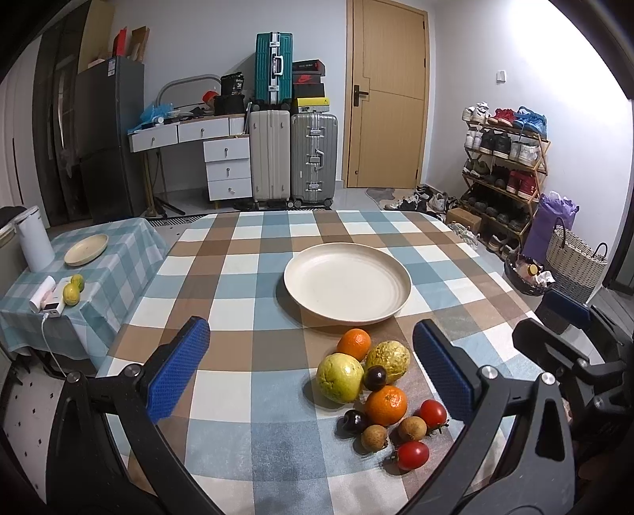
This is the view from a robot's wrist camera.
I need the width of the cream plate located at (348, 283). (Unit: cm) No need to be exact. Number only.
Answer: 20
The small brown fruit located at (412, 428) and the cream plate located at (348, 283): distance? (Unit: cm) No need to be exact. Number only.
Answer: 25
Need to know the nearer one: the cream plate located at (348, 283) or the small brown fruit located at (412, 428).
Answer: small brown fruit
